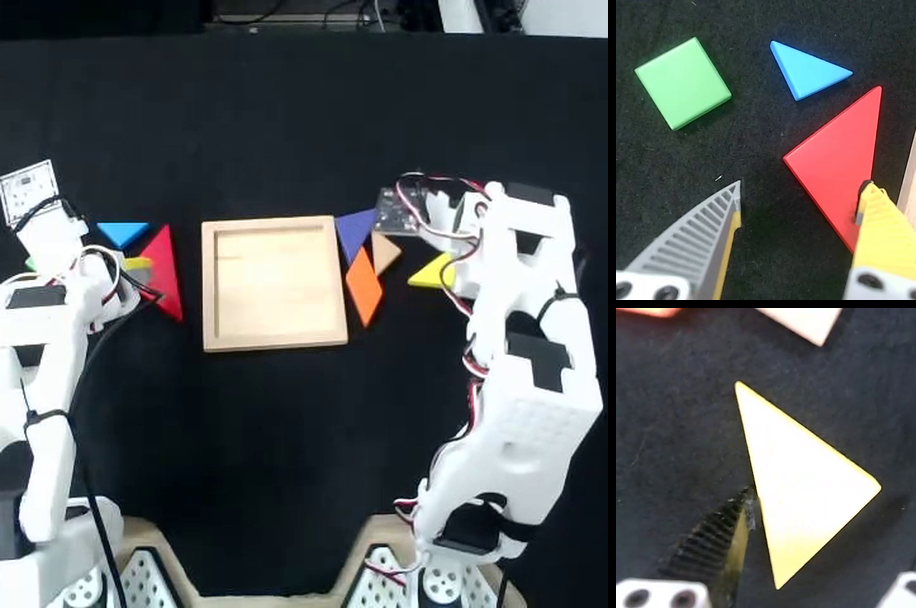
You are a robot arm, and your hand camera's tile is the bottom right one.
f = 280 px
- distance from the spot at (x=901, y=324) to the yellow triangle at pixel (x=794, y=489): 2.8 in.
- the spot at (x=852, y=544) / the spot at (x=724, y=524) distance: 3.0 in.
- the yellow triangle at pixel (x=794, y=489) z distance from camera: 4.4 in.
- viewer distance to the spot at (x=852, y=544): 5.7 in.
